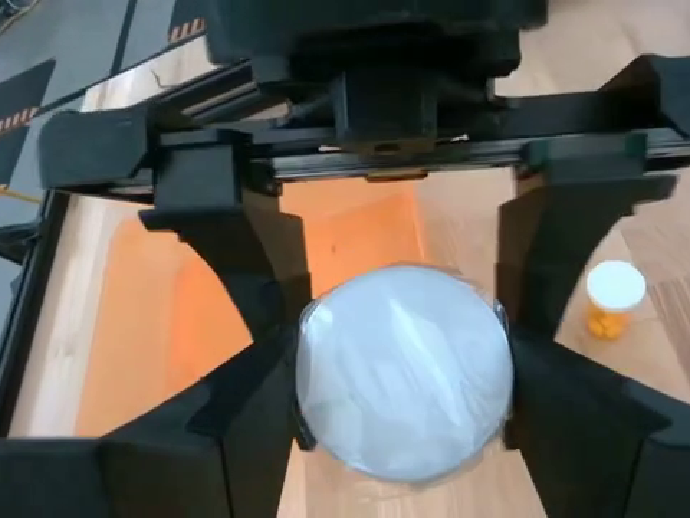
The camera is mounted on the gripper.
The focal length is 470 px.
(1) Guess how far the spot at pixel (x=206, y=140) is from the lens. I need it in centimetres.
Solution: ~11.4 centimetres
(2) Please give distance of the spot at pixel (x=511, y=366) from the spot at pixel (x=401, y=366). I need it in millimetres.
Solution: ~22 millimetres
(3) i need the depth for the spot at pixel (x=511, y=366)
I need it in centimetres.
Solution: ~9.3 centimetres
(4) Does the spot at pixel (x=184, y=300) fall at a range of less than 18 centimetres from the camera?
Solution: no
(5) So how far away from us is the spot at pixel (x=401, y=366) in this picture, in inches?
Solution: ~3.7 inches
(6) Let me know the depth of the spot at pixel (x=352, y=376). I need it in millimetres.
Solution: ~94 millimetres
